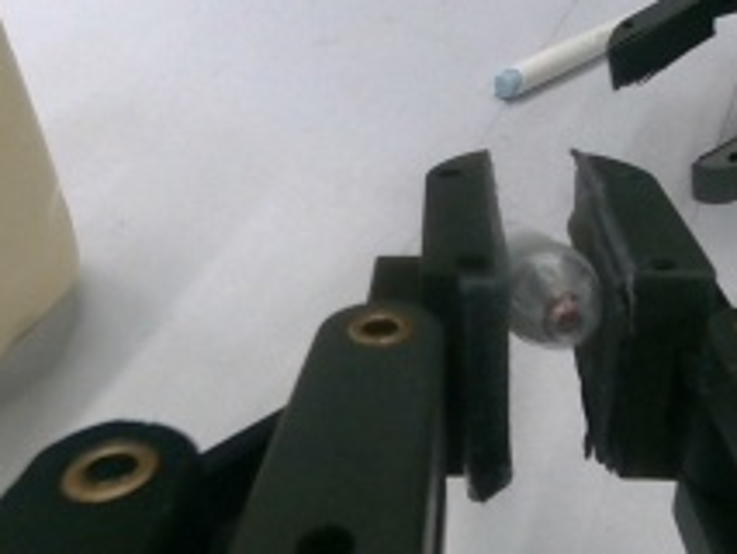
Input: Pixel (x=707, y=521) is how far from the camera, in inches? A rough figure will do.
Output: Approximately 3 inches.
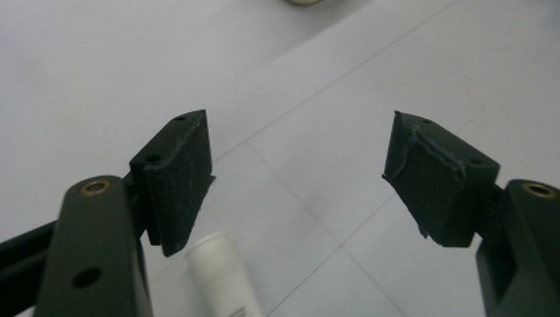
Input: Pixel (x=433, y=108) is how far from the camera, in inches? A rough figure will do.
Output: Approximately 9 inches.
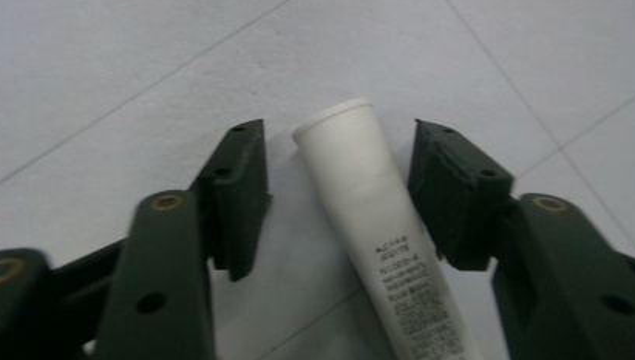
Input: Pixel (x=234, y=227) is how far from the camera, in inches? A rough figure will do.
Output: Approximately 3 inches.
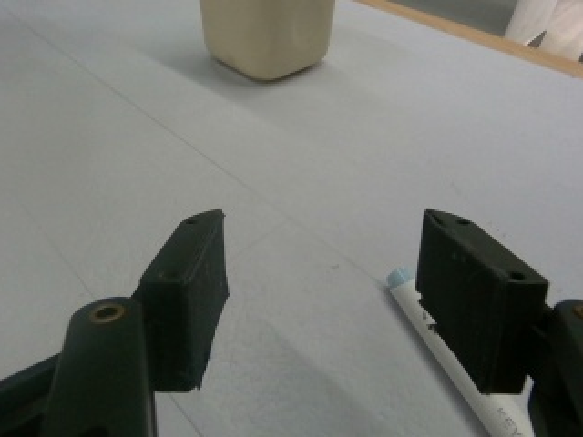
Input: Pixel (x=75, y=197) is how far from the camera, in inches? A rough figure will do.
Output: Approximately 8 inches.
